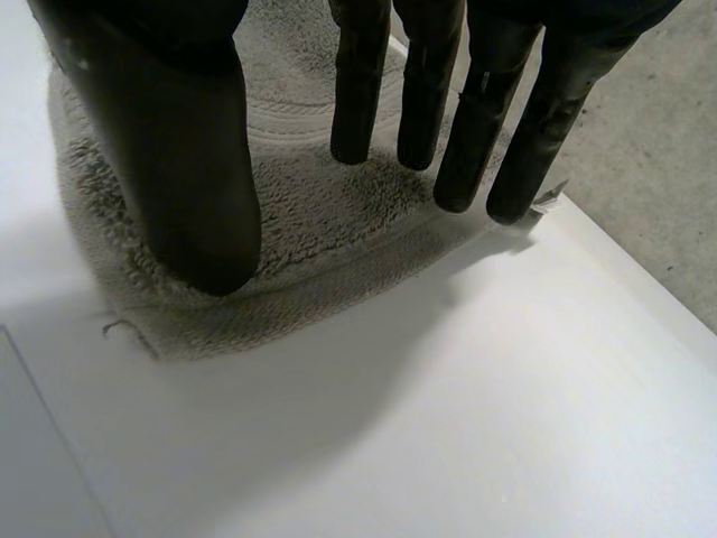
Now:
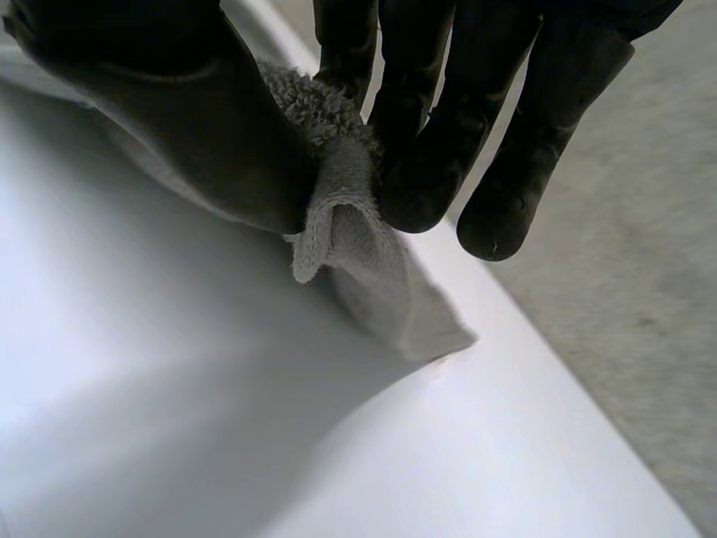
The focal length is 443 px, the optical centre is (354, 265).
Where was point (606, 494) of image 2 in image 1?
out of view
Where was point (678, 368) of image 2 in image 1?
out of view
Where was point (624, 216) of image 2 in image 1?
out of view
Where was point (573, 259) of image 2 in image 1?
[664, 159]
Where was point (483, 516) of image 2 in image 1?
[677, 443]
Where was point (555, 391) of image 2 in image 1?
[666, 309]
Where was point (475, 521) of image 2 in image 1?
[674, 450]
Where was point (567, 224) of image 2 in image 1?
[655, 119]
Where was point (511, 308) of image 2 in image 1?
[593, 226]
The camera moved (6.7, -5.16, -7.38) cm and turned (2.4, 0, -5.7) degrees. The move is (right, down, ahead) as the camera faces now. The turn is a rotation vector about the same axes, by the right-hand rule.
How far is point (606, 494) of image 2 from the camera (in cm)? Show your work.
Same point in image 1: out of view, so can't triangulate
Depth ≈ 40.9 cm
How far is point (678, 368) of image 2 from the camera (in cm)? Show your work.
Same point in image 1: out of view, so can't triangulate
Depth ≈ 48.4 cm
